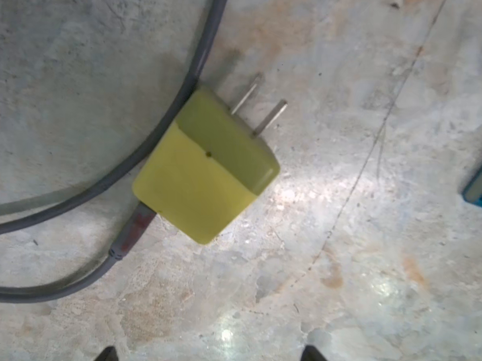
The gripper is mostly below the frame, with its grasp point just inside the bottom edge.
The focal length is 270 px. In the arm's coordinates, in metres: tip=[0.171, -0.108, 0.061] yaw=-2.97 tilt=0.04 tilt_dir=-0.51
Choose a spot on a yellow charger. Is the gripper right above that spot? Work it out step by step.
Yellow charger: at (212, 166)
Where the gripper would land: (211, 257)
Error right in the image ≈ 0.001 m
Error up in the image ≈ 0.057 m
Image right, in the arm's axes = (cos(yaw), sin(yaw)) = (cos(-2.97), sin(-2.97)) = (-0.985, -0.171)
Image up, in the arm's axes = (-sin(yaw), cos(yaw)) = (0.171, -0.985)
Move = error right × image right + error up × image up = 0.001 × (-0.985, -0.171) + 0.057 × (0.171, -0.985) = (0.009, -0.056) m
Target = tip + move = (0.171, -0.108) + (0.009, -0.056) = (0.180, -0.164) m
Distance to move = √(0.009² + (-0.056)²) = 0.057 m
Lined up (within 0.02 m)? 0.057 ≥ 0.02, so no
